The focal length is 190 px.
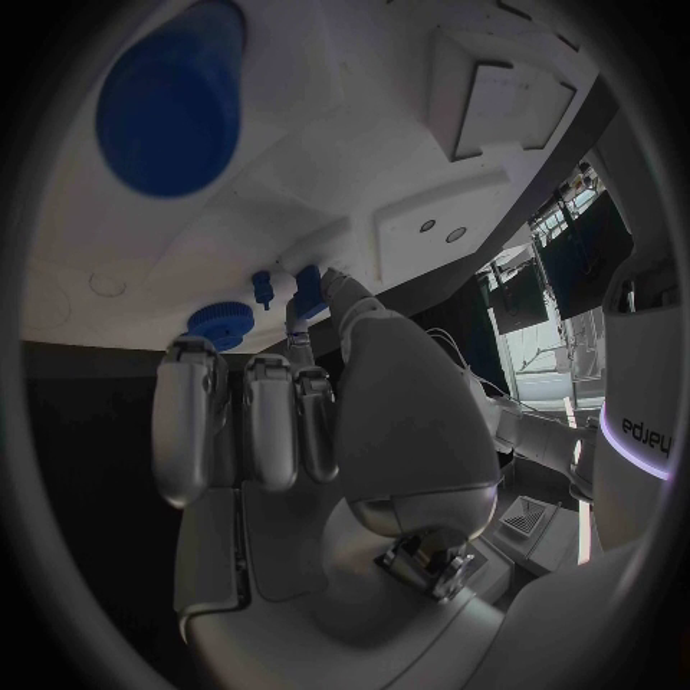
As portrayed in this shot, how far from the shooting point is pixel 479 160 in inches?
3.18

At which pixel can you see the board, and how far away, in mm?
[360, 145], 66 mm

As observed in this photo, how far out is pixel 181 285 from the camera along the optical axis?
9.5 cm

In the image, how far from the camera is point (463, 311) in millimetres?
1144

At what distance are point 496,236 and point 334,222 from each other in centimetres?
25.7

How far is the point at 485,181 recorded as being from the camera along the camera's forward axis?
9.7cm

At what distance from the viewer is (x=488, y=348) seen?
1.144 meters

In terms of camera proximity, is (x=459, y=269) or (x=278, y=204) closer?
(x=278, y=204)

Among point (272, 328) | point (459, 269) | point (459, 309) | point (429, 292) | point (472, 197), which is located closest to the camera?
point (472, 197)

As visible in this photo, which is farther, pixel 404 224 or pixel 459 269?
pixel 459 269

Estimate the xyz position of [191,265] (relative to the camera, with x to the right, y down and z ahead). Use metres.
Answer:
(-0.085, -0.036, 0.087)

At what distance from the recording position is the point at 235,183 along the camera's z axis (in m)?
0.060

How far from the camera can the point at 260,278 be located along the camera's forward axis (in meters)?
0.125

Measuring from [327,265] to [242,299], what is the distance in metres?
0.074

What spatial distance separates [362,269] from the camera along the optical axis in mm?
168

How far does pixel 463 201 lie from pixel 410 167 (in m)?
0.059

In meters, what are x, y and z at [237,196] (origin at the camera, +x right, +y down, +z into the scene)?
(-0.045, -0.052, 0.067)

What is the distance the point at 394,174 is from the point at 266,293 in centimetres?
10.1
